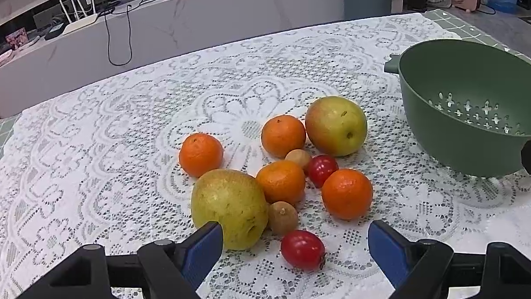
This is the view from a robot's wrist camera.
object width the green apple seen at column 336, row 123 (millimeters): 62
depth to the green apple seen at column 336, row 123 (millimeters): 312
